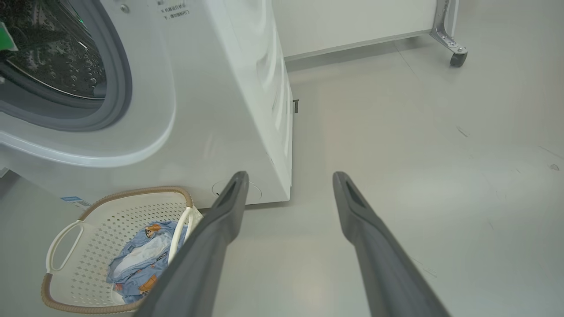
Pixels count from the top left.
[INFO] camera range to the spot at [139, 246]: 20.4in
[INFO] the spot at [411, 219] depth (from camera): 17.5in
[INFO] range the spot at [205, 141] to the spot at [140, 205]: 11.2in
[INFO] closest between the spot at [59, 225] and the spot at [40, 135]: the spot at [40, 135]
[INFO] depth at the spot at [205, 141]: 13.9in
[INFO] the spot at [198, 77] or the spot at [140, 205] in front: the spot at [198, 77]
